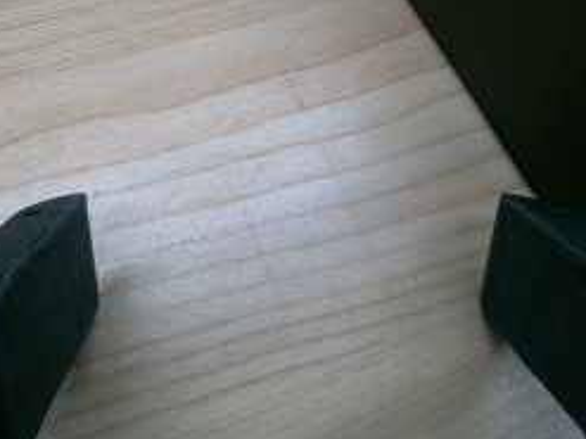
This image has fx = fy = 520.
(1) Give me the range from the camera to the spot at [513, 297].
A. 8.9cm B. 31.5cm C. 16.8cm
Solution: A
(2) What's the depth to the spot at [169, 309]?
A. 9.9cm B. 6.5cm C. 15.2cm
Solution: A
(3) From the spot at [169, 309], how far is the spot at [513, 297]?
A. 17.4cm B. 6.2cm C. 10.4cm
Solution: B
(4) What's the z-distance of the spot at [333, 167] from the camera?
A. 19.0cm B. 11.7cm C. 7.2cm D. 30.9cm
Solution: B
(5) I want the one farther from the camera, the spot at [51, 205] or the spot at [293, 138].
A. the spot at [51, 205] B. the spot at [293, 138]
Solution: B
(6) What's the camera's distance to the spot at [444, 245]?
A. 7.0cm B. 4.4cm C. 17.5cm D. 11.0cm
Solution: D
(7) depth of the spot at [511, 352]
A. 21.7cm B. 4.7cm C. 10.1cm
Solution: C
